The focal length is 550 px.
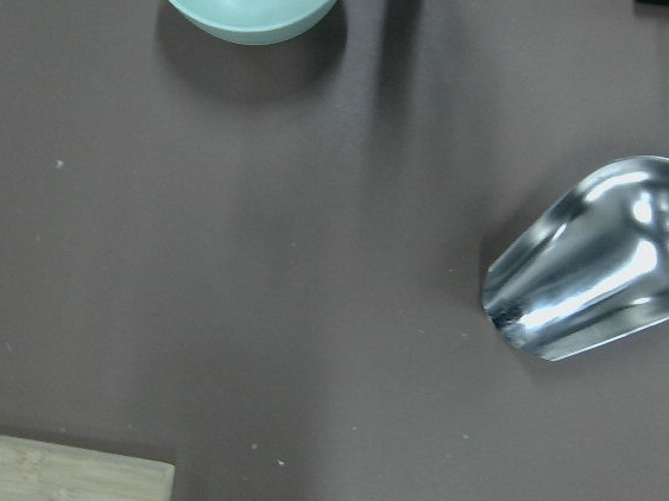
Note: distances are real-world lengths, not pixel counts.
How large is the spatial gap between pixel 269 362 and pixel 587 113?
10.84 inches

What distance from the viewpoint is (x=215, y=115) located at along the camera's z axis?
0.380m

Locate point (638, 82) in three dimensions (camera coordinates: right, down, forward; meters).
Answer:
(0.212, -0.117, 0.381)

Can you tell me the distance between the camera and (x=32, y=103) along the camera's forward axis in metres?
0.381

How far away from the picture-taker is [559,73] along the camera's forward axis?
382 mm

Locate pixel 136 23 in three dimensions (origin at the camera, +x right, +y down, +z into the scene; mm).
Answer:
(-142, -163, 388)

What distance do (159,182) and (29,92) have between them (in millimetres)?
116

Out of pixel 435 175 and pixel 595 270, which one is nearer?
pixel 595 270

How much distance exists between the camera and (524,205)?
1.218ft

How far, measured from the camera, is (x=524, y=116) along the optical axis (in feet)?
1.242

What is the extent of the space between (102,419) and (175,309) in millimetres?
83

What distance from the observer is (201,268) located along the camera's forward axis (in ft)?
1.205

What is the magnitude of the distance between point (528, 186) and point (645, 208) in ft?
0.234

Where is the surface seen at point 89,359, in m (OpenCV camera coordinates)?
(-0.160, 0.071, 0.360)

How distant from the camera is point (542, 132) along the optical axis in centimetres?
37.7

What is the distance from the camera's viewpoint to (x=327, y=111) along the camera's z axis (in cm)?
38.0

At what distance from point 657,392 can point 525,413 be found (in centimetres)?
8.6

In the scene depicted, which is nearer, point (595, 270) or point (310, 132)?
point (595, 270)

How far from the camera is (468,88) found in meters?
0.381

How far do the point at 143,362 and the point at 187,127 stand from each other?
16.1 cm

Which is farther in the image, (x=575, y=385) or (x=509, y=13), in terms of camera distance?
(x=509, y=13)
